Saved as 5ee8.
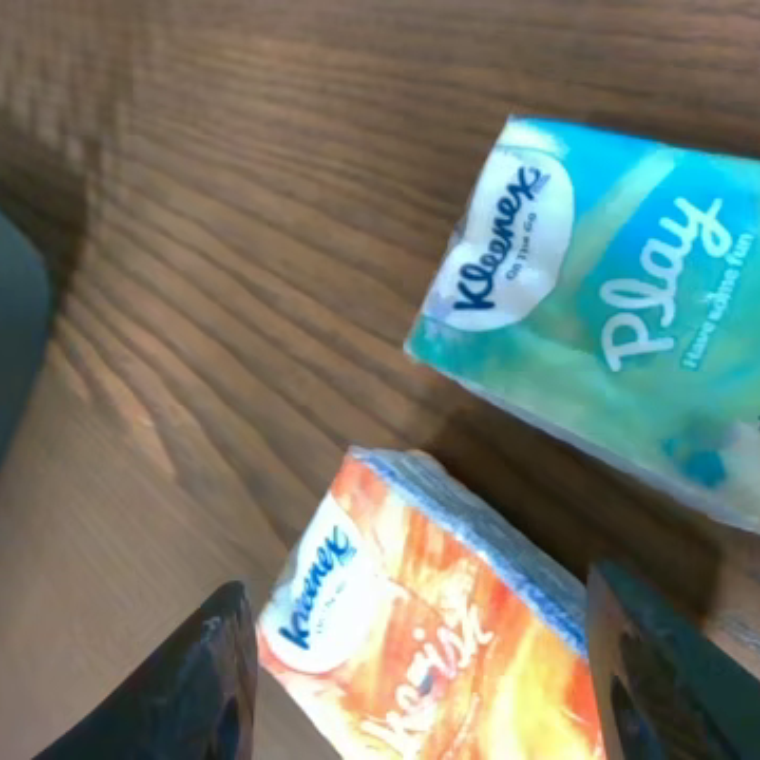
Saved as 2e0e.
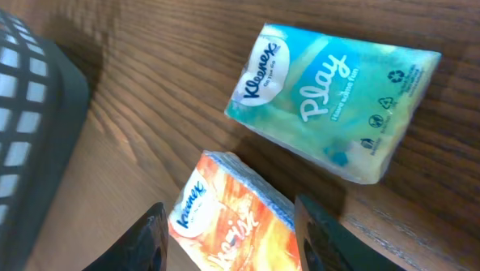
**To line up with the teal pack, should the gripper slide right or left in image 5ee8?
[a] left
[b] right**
b

